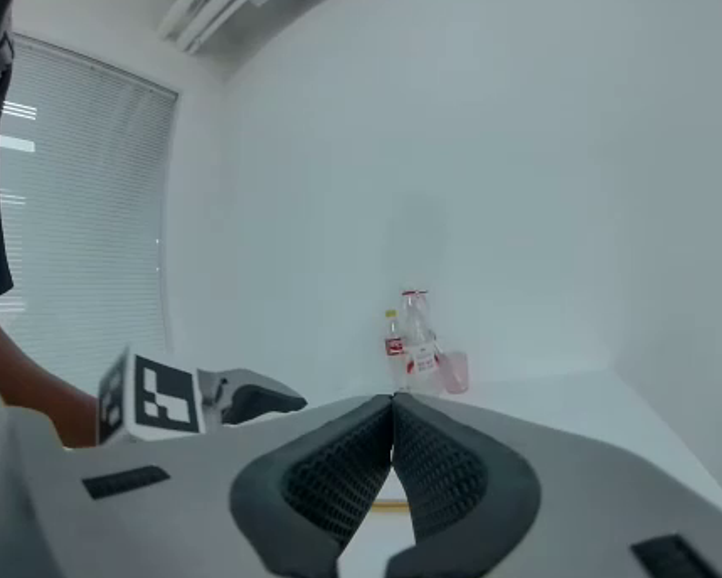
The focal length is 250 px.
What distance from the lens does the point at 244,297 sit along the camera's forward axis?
113.3 centimetres

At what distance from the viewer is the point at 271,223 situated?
1.026 metres

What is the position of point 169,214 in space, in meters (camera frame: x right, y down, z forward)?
(-0.992, -0.356, 1.135)

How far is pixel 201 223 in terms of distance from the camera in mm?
1277

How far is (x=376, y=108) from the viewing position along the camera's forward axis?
0.757 m

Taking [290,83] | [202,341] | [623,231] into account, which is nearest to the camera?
[623,231]

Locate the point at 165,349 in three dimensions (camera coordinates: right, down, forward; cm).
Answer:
(-91.8, 29.2, 106.0)

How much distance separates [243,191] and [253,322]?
0.627 meters

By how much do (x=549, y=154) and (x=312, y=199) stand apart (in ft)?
2.567

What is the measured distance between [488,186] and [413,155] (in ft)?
0.821

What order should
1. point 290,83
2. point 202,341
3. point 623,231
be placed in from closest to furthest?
point 623,231, point 290,83, point 202,341

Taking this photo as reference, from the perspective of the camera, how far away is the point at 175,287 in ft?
3.694

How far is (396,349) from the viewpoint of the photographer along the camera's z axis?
69.7cm

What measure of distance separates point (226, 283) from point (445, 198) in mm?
1095

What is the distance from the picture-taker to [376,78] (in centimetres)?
75.5

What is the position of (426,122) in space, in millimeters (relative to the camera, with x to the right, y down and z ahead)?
(190, -510, 664)

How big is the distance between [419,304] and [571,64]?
84.3 cm

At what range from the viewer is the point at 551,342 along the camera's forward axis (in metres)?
0.525

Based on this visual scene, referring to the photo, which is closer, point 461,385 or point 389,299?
point 461,385

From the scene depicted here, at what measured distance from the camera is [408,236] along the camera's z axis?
2.340ft

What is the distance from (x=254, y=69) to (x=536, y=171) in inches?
66.37

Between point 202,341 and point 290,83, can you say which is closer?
point 290,83
